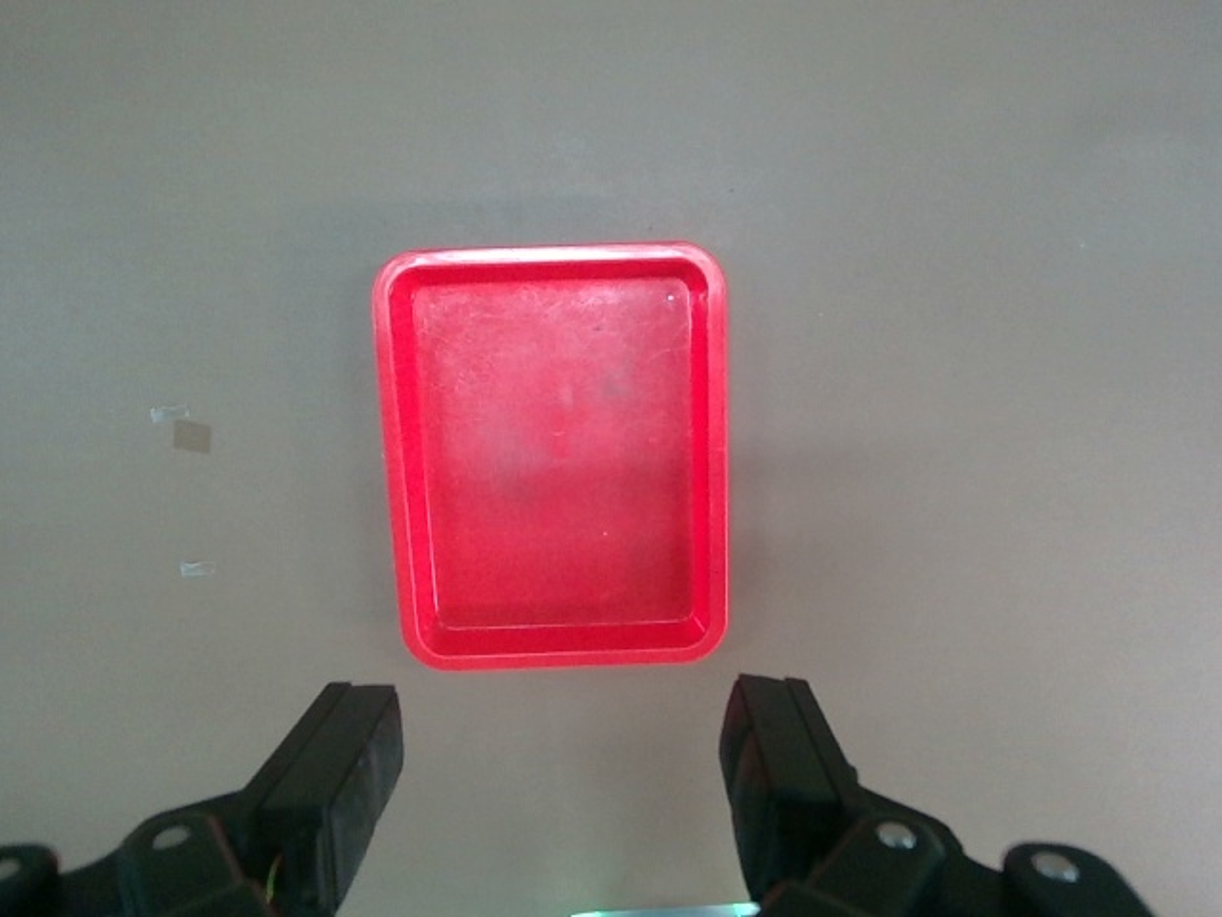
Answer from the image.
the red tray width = 26.5 cm
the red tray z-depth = 58.9 cm
